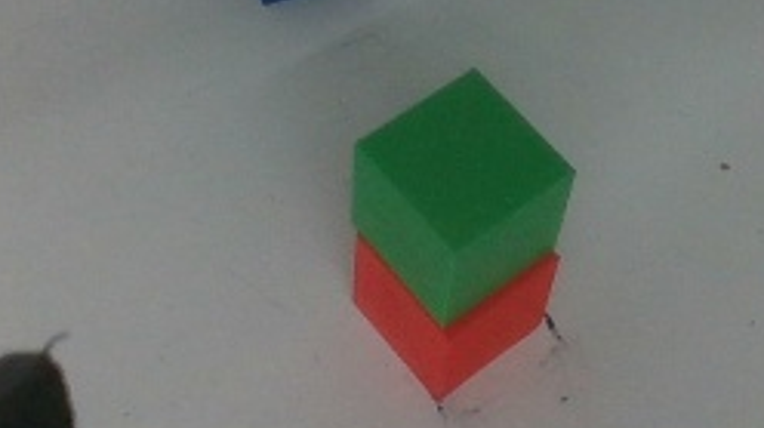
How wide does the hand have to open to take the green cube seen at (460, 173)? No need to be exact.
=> 7 cm
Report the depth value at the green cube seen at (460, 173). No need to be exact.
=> 43 cm
